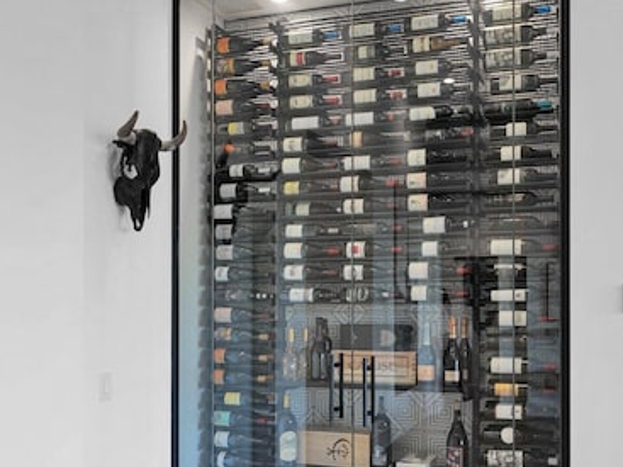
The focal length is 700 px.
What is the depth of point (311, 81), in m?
3.100
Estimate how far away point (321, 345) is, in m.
3.094
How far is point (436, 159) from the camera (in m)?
2.949
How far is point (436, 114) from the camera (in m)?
2.941
